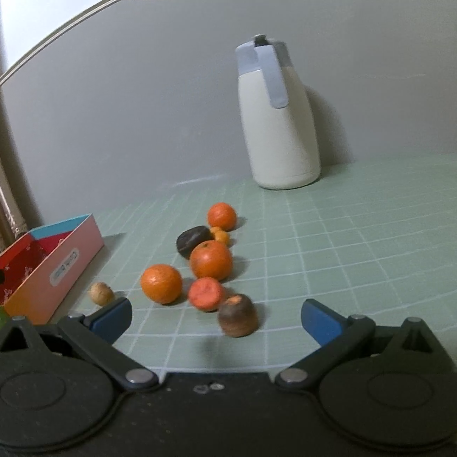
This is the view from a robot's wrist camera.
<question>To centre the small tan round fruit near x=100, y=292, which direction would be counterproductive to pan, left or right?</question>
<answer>Right</answer>
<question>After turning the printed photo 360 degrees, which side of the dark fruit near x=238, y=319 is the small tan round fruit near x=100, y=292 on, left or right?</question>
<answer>Left</answer>
